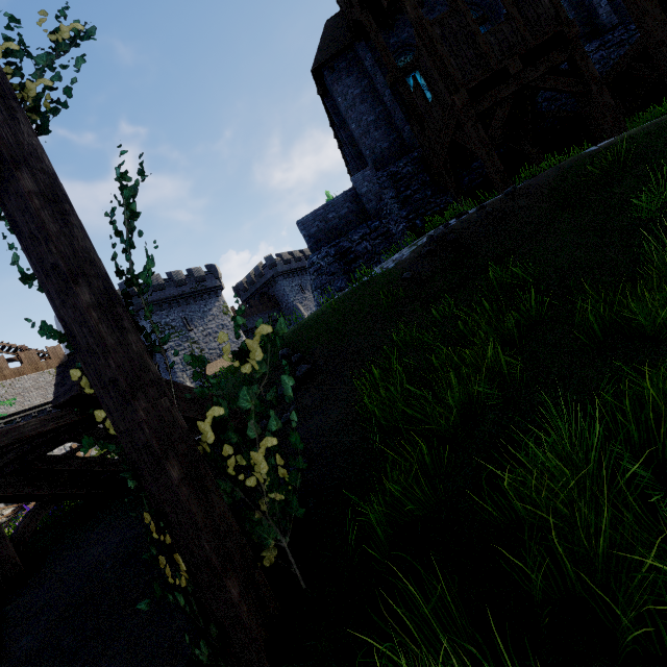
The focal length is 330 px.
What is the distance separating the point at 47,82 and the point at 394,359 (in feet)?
15.0

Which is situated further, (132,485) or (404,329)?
(404,329)

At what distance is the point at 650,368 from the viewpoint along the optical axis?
2.84m

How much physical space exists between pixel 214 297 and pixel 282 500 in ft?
136

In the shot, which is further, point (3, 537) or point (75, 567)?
point (3, 537)

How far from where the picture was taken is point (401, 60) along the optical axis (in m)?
16.0

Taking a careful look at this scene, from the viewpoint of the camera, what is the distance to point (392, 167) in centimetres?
1591

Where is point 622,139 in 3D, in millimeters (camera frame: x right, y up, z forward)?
(5068, 3406, 5844)

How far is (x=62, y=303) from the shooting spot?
2250 mm

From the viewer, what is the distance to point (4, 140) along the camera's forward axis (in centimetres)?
226

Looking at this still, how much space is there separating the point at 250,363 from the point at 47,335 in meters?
1.63

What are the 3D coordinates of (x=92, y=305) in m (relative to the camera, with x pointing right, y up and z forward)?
(-1.64, 0.19, 2.27)

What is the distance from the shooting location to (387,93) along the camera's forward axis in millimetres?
15781

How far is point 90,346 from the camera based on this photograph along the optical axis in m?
2.24

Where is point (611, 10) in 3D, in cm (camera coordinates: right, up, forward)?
(1156, 1342, 1388)

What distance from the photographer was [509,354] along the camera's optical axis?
384 cm

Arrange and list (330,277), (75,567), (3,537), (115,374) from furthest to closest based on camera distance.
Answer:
(330,277) > (3,537) > (75,567) > (115,374)

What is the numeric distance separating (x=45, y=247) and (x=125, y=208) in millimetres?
617

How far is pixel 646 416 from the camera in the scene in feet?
7.73

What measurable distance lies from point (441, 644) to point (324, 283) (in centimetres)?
1409

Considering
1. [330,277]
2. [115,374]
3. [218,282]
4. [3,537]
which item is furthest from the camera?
[218,282]

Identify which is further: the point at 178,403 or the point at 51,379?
the point at 51,379

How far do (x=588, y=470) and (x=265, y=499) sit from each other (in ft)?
7.65
